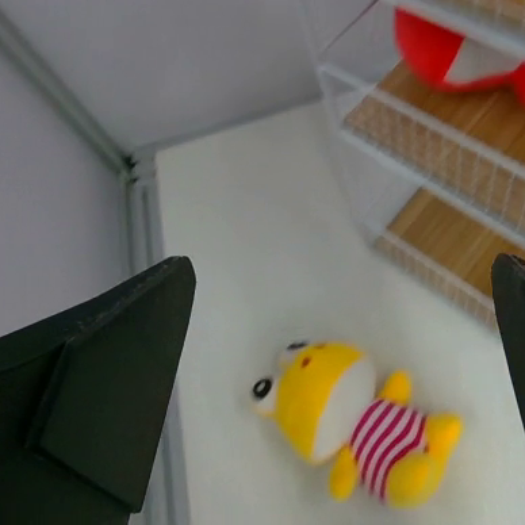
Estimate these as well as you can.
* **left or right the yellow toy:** right
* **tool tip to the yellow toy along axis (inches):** 2.3
